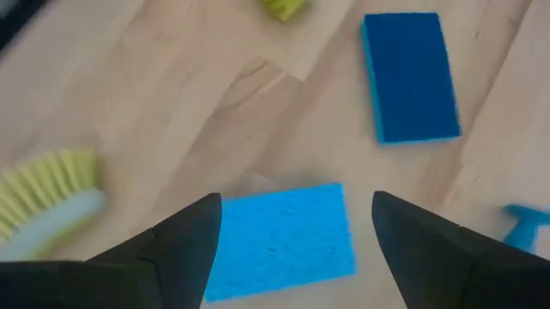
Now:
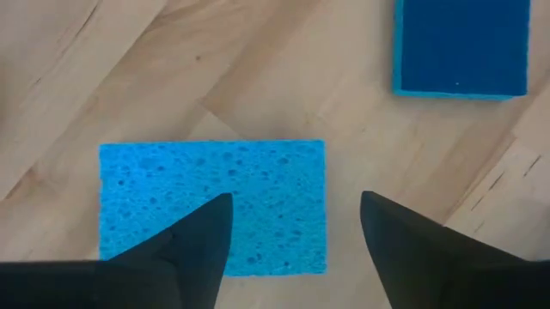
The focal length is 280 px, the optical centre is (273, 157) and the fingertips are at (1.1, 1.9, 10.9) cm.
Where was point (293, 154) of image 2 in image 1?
[322, 194]
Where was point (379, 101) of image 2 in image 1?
[370, 153]
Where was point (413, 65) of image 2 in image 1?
[389, 126]
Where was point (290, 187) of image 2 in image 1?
[323, 217]
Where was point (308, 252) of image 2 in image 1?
[342, 261]
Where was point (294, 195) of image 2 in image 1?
[327, 222]
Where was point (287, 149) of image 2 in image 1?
[317, 191]
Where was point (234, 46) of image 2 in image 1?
[270, 126]
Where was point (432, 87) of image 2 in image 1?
[404, 138]
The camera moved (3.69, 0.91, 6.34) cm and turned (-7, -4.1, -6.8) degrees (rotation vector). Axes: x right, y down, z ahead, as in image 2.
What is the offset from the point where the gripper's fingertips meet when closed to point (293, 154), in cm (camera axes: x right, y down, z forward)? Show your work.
In image 1: (322, 194)
Lens distortion: small
Without the rotation = (322, 194) rotated by (7, 4.1, 6.8) degrees = (340, 167)
Disparity in x = 340 - 293 = 47 px
Pixels from centre = 340 - 273 = 67 px
Depth = (focal length * move right - pixels from centre * move ahead) / disparity = (280 * 3.69 - 67 * 6.34) / 47 = (1033.2 - 424.78) / 47 = 608.42 / 47 = 12.9 cm
Right of the camera = (x - centre x) * depth / focal length = (293 - 273) * 12.9 / 280 = 0.9 cm
Down from the camera = (y - centre y) * depth / focal length = (154 - 157) * 12.9 / 280 = -0.1 cm
Offset = (right, down, depth) - fingertips = (0.9, -0.1, 12.9) - (1.1, 1.9, 10.9) = (-0.2, -2.0, 2.0) cm
Between the fingers? no
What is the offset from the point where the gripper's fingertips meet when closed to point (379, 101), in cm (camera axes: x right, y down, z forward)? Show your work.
In image 1: (370, 153)
Lens distortion: small
Without the rotation = (370, 153) rotated by (7, 4.1, 6.8) degrees = (396, 131)
Disparity in y = 131 - 101 = 30 px
Pixels from centre = 131 - 157 = -26 px
Depth = (focal length * move down - pixels from centre * move ahead) / disparity = (280 * 0.91 - (-26) * 6.34) / 30 = (254.8 - (-164.84)) / 30 = 419.64 / 30 = 14.0 cm
Right of the camera = (x - centre x) * depth / focal length = (379 - 273) * 14.0 / 280 = 5.3 cm
Down from the camera = (y - centre y) * depth / focal length = (101 - 157) * 14.0 / 280 = -2.8 cm
Offset = (right, down, depth) - fingertips = (5.3, -2.8, 14.0) - (1.1, 1.9, 10.9) = (4.2, -4.7, 3.1) cm
Between the fingers? no
